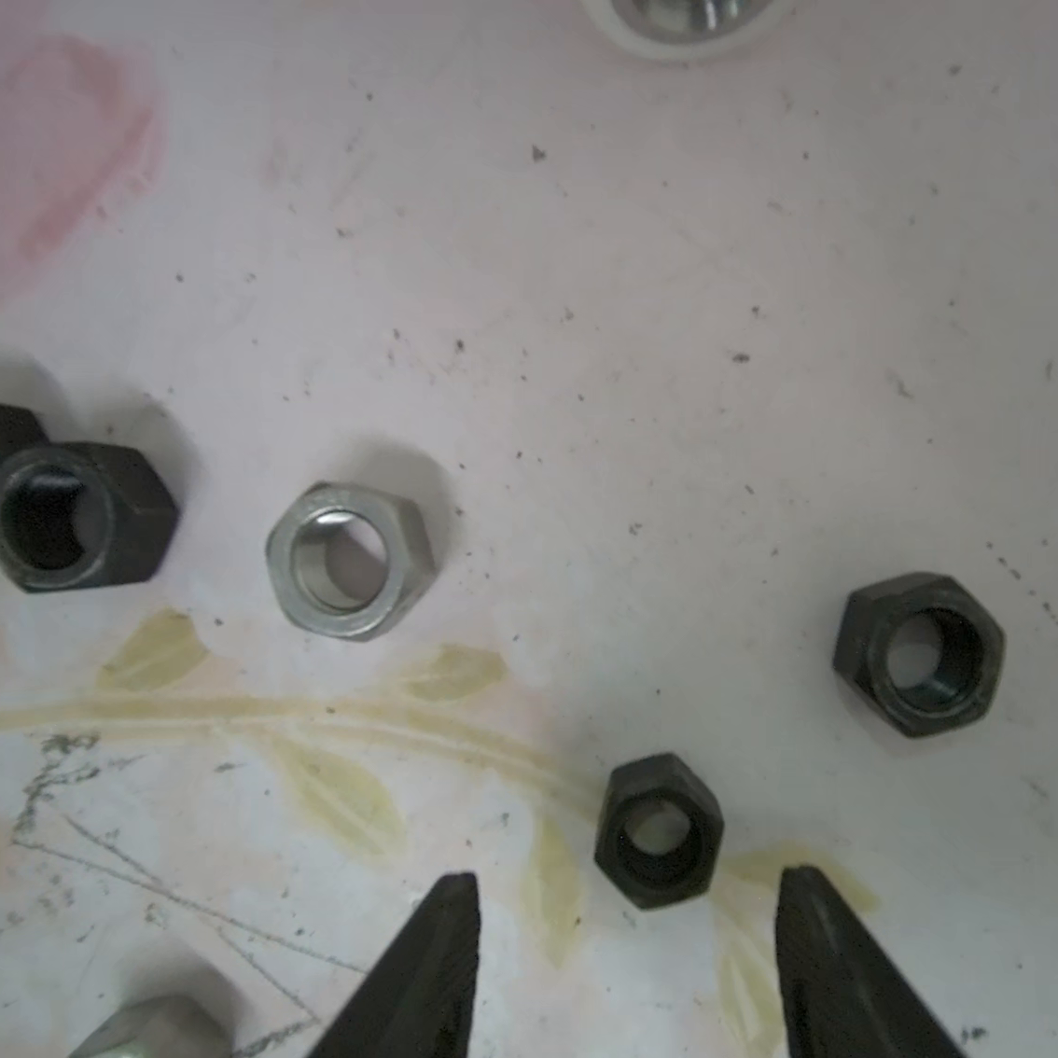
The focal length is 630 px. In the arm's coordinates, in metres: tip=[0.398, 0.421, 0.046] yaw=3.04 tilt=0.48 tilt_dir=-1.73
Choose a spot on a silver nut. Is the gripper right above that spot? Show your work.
Silver nut: pixel (324, 608)
Spot straight below the gripper: (623, 866)
Error right in the image ~ -0.052 m
Error up in the image ~ 0.041 m
Image right, in the arm's axes = (cos(yaw), sin(yaw)) = (cos(3.04), sin(3.04)) = (-0.995, 0.101)
Image up, in the arm's axes = (-sin(yaw), cos(yaw)) = (-0.101, -0.995)
Move = error right * image right + error up * image up = -0.052 * (-0.995, 0.101) + 0.041 * (-0.101, -0.995) = (0.048, -0.046) m
Target = tip + move = (0.398, 0.421) + (0.048, -0.046) = (0.446, 0.375) m
Distance to move = sqrt(0.048**2 + (-0.046)**2) = 0.066 m
Lined up (within 0.02 m)? 0.066 >= 0.02, so no
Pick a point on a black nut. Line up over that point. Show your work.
Black nut: pixel (926, 705)
Spot straight below the gripper: (623, 866)
Error right in the image ~ 0.052 m
Error up in the image ~ 0.026 m
Image right, in the arm's axes = (cos(yaw), sin(yaw)) = (cos(3.04), sin(3.04)) = (-0.995, 0.101)
Image up, in the arm's axes = (-sin(yaw), cos(yaw)) = (-0.101, -0.995)
Move = error right * image right + error up * image up = 0.052 * (-0.995, 0.101) + 0.026 * (-0.101, -0.995) = (-0.054, -0.021) m
Target = tip + move = (0.398, 0.421) + (-0.054, -0.021) = (0.344, 0.400) m
Distance to move = sqrt((-0.054)**2 + (-0.021)**2) = 0.058 m
Lined up before the move (within 0.02 m)? 0.058 >= 0.02, so no
